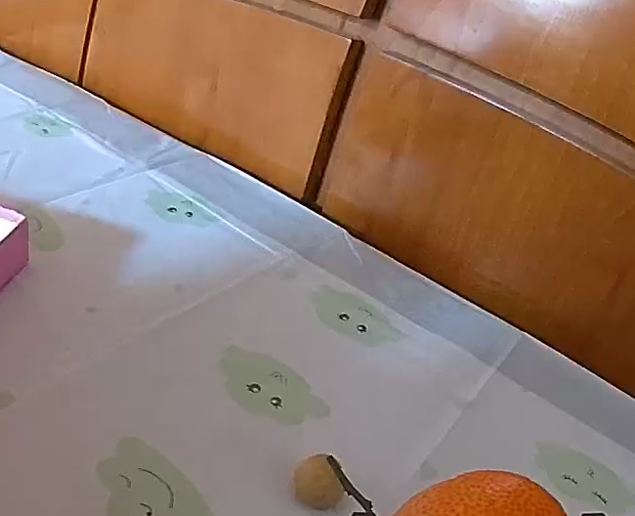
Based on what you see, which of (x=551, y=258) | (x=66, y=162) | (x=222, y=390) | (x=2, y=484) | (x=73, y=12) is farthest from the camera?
(x=73, y=12)

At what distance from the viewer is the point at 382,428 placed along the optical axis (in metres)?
0.32

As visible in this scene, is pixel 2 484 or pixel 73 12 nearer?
pixel 2 484

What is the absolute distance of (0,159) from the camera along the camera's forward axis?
47.2 centimetres

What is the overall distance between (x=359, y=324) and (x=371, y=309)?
24 mm

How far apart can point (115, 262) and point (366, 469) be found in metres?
0.22

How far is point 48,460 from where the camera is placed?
0.820 feet

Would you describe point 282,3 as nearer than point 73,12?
Yes

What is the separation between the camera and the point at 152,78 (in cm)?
62.3

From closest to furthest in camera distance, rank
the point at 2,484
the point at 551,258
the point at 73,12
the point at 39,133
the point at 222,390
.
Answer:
the point at 2,484
the point at 222,390
the point at 551,258
the point at 39,133
the point at 73,12

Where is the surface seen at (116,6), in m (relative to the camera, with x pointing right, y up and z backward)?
(-0.246, 0.294, -0.631)

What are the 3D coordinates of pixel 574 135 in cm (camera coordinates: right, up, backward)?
(17.8, 9.4, -39.7)

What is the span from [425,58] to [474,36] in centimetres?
4.4

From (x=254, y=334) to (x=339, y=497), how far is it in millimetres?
128

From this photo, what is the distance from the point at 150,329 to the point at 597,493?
11.16 inches

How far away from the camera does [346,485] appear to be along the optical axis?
0.27 metres

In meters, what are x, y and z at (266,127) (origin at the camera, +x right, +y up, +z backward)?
(-0.051, 0.121, -0.553)

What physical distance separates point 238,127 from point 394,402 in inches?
13.26

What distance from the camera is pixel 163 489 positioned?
25.5 cm

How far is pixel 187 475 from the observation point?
0.27 meters

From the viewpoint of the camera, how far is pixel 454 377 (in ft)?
1.22

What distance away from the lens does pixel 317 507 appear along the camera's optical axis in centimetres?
26.2

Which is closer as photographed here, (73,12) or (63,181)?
(63,181)
